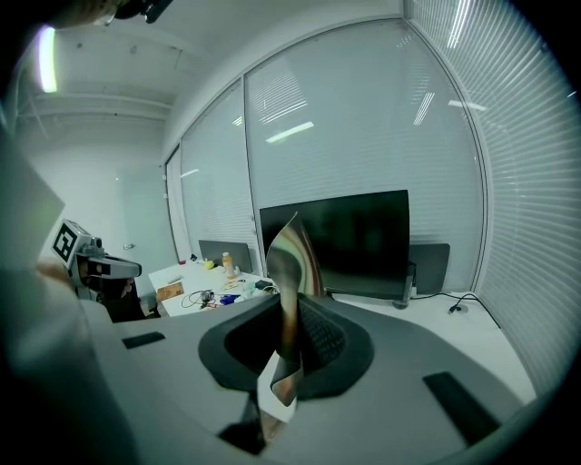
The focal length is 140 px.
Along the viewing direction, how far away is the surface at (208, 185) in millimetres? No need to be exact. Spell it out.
one thousand one hundred five millimetres
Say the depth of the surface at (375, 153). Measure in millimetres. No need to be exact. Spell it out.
four hundred ninety-six millimetres
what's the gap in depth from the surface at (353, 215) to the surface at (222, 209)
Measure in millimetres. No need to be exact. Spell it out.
six hundred ten millimetres
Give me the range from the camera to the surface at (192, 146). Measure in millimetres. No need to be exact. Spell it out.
one thousand two hundred seventeen millimetres
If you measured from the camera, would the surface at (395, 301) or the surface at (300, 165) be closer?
the surface at (395, 301)
